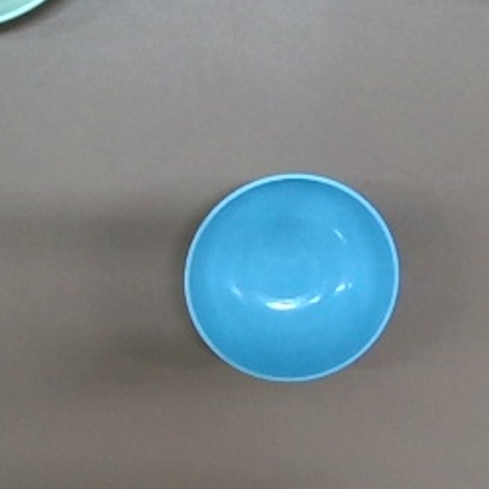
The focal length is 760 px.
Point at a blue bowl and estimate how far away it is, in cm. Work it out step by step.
Pixel: (293, 268)
Opposite edges: (185, 277), (397, 277)
Size in pixels = 397 - 185 = 212 px
Real size ≈ 13.6 cm
Depth = focal length × real size / size in pixels = 760 × 13.6 / 212 = 48.8 cm
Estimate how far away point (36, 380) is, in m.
0.534
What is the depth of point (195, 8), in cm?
47.7
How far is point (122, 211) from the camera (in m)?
0.507
